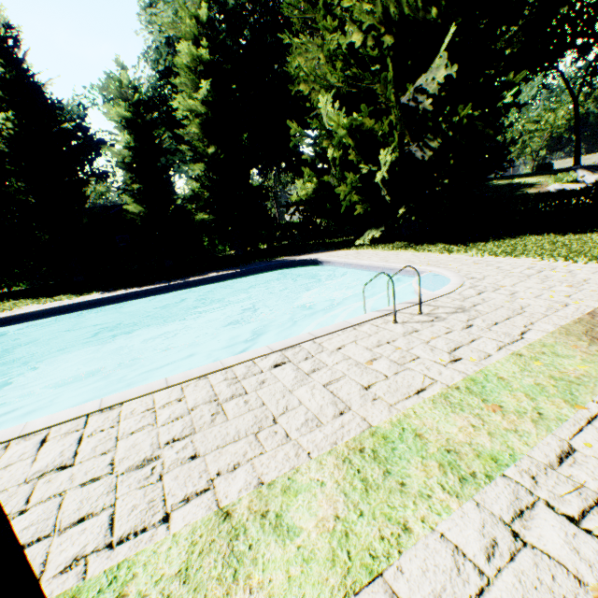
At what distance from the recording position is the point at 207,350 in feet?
37.6

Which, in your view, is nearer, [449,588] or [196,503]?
[449,588]

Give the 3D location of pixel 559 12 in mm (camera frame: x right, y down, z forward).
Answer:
(23893, -26295, 27453)

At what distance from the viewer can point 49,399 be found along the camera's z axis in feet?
32.5

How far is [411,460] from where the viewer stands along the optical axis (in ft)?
8.46

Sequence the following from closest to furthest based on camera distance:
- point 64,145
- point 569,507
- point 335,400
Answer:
point 569,507 → point 335,400 → point 64,145

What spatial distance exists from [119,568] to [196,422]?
1.49 metres

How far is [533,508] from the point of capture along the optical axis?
205 cm

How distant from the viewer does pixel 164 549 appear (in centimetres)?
211

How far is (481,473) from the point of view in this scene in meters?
2.37

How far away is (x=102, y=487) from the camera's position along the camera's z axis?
2.71 metres

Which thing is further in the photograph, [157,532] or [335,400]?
[335,400]

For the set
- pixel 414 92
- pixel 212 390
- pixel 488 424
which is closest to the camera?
pixel 488 424

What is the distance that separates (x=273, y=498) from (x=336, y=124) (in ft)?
51.3

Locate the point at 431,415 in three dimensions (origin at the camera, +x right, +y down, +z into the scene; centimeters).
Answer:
(137, 120, 309)

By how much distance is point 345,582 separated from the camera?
1.79m

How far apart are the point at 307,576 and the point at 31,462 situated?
10.4 ft

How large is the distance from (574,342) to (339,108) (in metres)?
18.1

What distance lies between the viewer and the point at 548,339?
430cm

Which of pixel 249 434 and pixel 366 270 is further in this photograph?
pixel 366 270

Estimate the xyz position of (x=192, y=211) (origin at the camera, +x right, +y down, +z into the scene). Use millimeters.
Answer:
(-7399, -6095, 20859)

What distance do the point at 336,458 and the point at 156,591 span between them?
5.04 ft

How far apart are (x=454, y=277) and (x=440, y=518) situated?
7.28m
